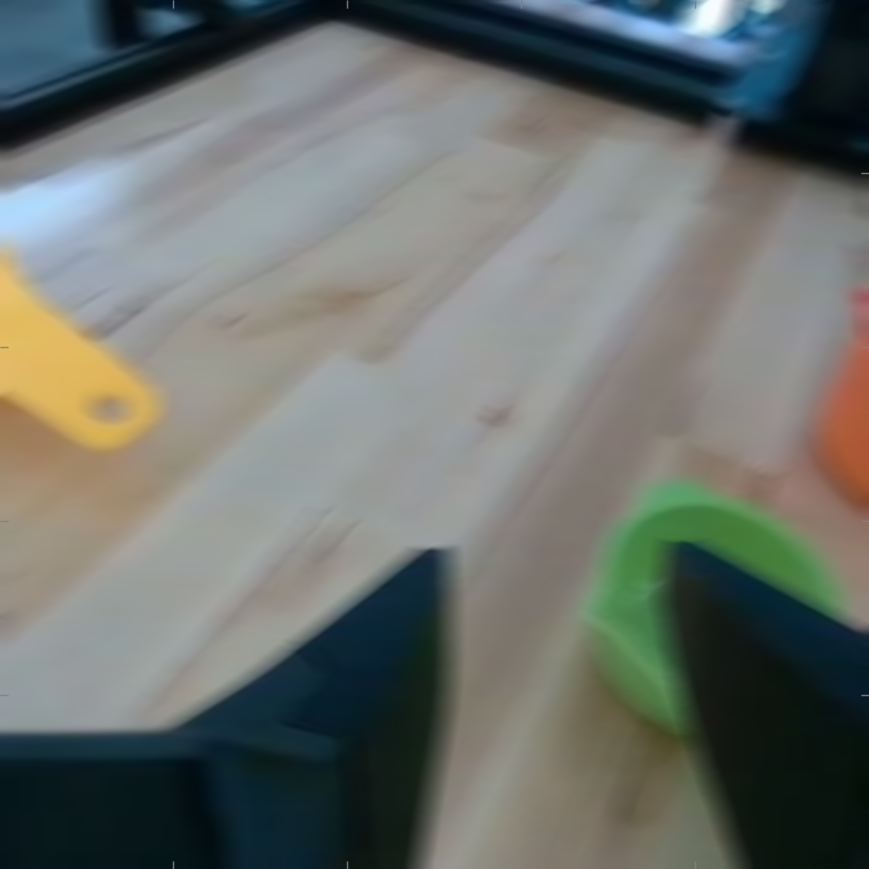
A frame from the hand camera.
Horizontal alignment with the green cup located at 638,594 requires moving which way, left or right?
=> Right.
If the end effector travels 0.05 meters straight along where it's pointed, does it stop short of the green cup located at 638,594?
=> Yep.
